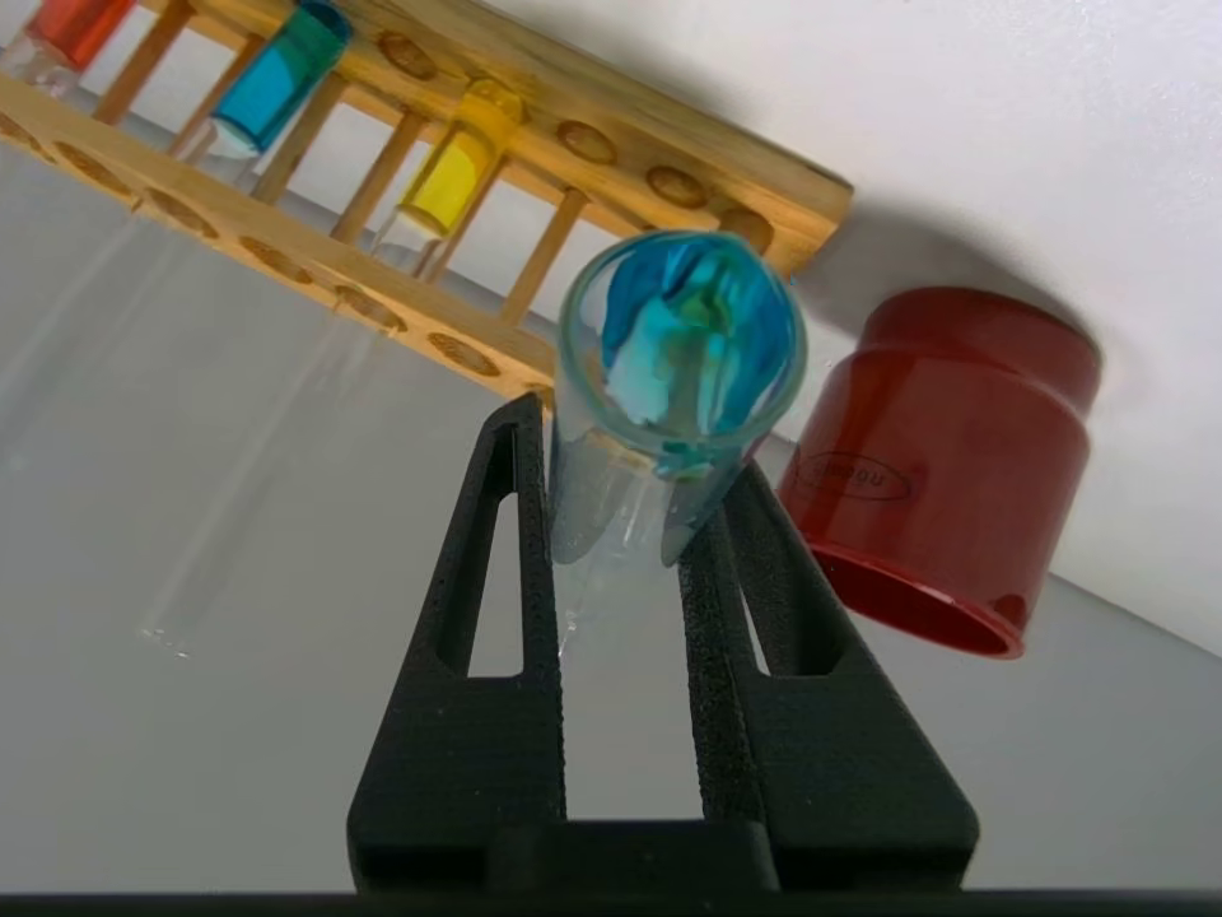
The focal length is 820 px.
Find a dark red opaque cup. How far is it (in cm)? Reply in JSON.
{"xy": [928, 488], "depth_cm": 21.9}
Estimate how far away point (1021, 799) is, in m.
0.421
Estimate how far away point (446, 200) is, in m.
0.226
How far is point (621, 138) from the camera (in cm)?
22.9
